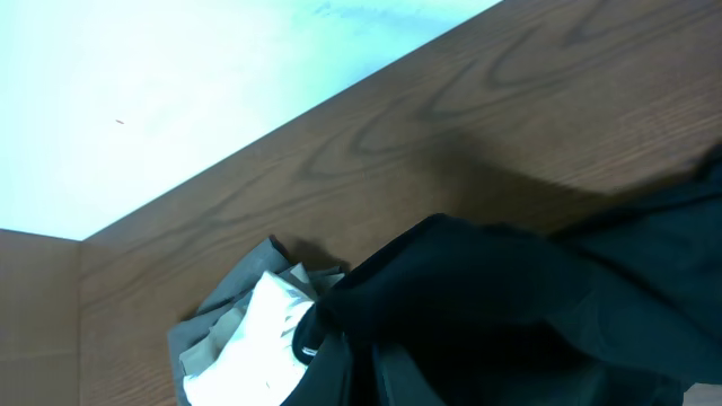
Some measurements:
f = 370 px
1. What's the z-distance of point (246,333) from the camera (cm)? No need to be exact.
Around 40 cm.
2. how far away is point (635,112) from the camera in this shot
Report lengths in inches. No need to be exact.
Estimated at 16 in.
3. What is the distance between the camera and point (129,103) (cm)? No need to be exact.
Looks like 47 cm.
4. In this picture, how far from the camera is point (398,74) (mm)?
536 mm from the camera.
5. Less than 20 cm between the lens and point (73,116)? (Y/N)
N.
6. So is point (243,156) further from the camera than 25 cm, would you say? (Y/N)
Y.
